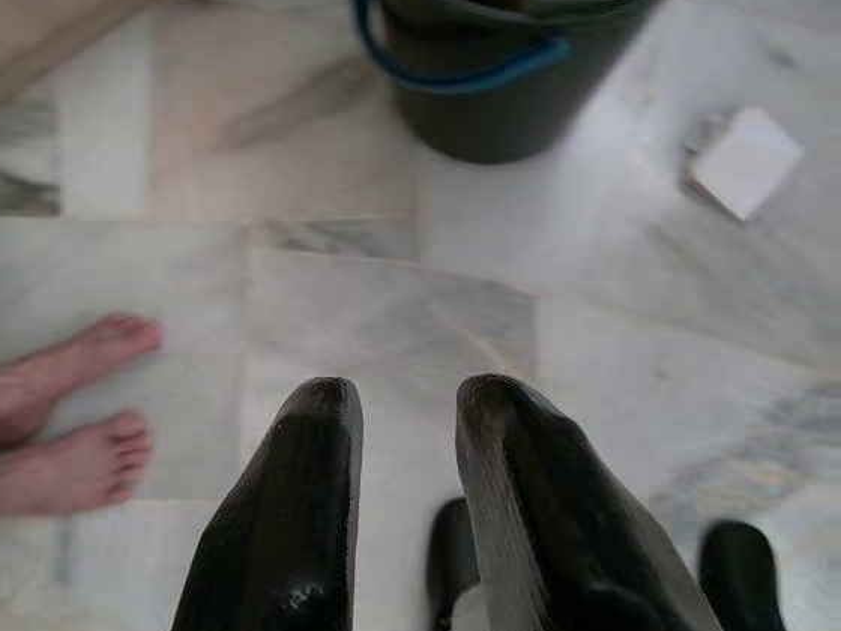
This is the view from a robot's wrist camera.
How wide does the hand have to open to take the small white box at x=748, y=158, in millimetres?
111 mm.
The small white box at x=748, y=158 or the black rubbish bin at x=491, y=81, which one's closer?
The black rubbish bin.
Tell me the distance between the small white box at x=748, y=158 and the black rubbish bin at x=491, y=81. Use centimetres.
38.8 cm.
